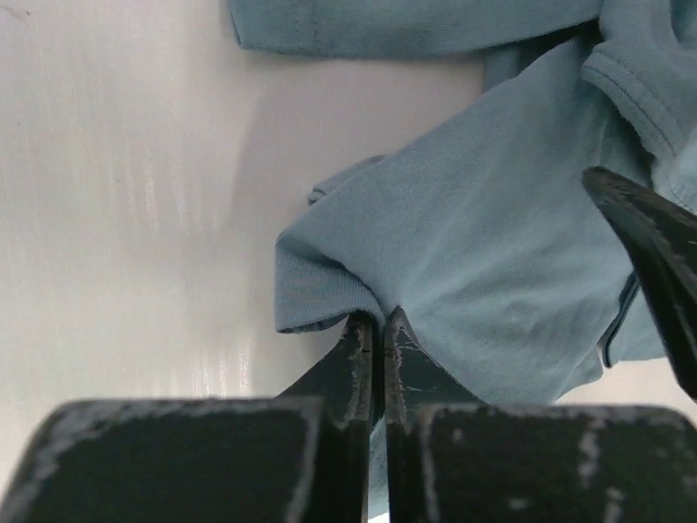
How far off is the cloth at x=326, y=294 from whoever took this picture?
=> 13.4cm
Out of pixel x=407, y=400 and pixel x=156, y=362, which is closer in?
=> pixel x=407, y=400
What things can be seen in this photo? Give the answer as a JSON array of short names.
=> ["grey-blue fabric garment", "black gripper fingers", "pale smooth surface", "dark pointed object"]
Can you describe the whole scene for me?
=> A crumpled grey-blue garment lies on a pale, slightly shiny surface. Black gripper fingers reach in from the bottom and meet at a fold of the fabric. A dark, pointed object also juts in from the right side.
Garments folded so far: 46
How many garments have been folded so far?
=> 46 garments
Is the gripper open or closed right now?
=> The gripper is closed, with its fingertips together on the fabric.
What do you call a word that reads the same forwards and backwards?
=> A word that reads the same both ways is called a palindrome.
Range to pixel x=22, y=111?
=> 12.8cm
